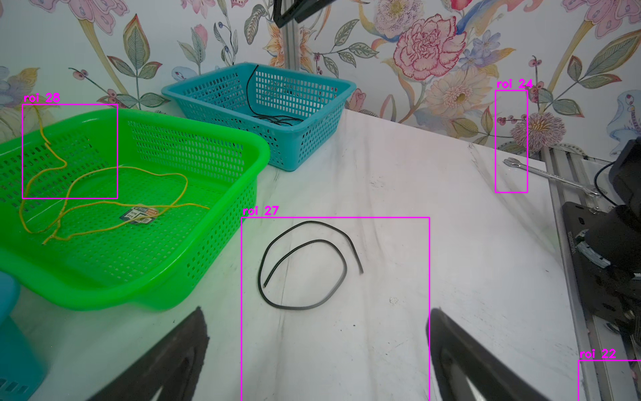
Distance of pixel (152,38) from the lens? That's 0.443m.
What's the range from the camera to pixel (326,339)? It's about 0.236m away.
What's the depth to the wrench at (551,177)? Approximately 0.432m.
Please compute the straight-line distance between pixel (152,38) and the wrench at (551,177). Roughly 0.820m.
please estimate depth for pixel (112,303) I'd say 0.166m.
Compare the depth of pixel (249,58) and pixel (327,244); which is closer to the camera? Pixel (327,244) is in front.
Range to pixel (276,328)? It's 0.243m away.
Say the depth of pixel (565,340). Estimated at 0.239m.
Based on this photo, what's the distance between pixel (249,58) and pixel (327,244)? That's roughly 0.579m.
